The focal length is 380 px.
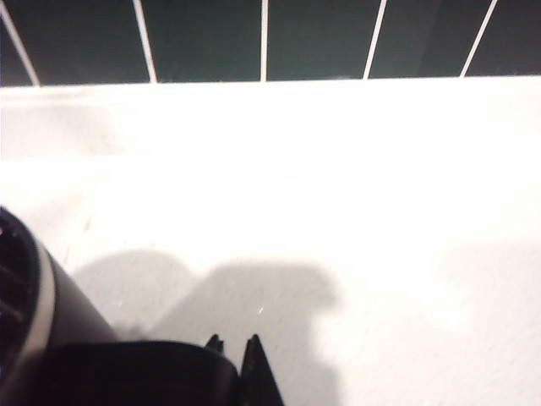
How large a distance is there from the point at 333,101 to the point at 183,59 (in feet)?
0.362

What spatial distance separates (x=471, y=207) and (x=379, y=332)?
129 millimetres

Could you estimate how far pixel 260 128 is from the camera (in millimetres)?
294

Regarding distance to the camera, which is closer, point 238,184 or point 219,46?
point 219,46

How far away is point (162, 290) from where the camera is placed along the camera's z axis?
0.225 metres

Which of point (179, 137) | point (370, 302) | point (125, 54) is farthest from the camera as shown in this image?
point (179, 137)

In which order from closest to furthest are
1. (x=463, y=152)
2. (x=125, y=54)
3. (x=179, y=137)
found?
(x=125, y=54)
(x=179, y=137)
(x=463, y=152)

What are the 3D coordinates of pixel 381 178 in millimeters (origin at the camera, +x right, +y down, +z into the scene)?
(83, -18, 299)

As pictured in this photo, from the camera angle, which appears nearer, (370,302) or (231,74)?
(370,302)

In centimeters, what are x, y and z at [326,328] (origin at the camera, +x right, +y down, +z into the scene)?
(2.8, 7.0, 21.3)

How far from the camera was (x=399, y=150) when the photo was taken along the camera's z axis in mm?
322

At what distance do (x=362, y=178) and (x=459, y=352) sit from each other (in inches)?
5.43

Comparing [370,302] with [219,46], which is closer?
[370,302]

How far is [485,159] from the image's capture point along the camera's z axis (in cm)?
31.9

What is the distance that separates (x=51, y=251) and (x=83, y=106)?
98 millimetres

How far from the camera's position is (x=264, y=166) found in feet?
0.991

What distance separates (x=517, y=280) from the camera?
0.789ft

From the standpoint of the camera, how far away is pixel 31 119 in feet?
0.869

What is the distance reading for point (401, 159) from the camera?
0.315 metres

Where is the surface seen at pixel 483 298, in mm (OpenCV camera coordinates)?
(124, 57, 231)

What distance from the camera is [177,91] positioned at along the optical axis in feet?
0.889

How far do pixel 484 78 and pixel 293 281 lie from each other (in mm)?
221

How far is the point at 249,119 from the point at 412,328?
17.8 centimetres
